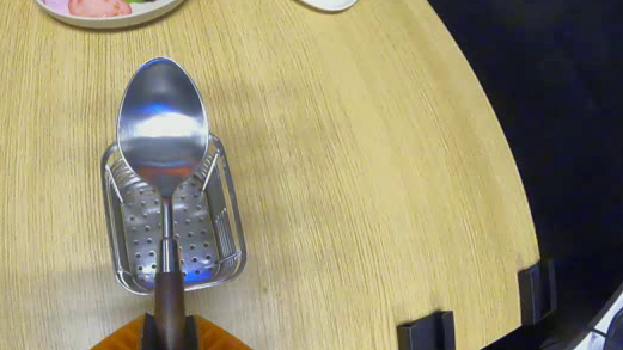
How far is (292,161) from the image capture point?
36.0cm

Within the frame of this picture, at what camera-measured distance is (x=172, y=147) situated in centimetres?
15.7

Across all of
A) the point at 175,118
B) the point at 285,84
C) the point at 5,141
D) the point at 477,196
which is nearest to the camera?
the point at 175,118

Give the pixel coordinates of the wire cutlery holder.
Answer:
(185, 218)

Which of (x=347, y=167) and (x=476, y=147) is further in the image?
(x=476, y=147)

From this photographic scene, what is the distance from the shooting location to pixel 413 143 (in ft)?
1.356

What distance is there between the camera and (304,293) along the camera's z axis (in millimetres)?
326

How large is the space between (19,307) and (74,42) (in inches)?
12.19

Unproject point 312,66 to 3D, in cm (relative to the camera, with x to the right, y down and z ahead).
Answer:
(0.7, -13.1, 40.7)

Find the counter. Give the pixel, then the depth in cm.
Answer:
[353,134], 39.2 cm

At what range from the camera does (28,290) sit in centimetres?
24.4

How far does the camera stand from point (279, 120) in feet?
1.216

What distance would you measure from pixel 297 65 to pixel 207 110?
11.7 centimetres

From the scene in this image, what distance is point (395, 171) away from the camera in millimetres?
394

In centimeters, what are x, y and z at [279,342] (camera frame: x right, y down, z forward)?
(-1.7, 16.1, 30.6)

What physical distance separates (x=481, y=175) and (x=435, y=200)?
84 millimetres

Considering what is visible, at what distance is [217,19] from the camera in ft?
1.290

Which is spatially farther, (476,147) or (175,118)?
(476,147)

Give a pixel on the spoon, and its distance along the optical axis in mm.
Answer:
(163,130), 156 mm
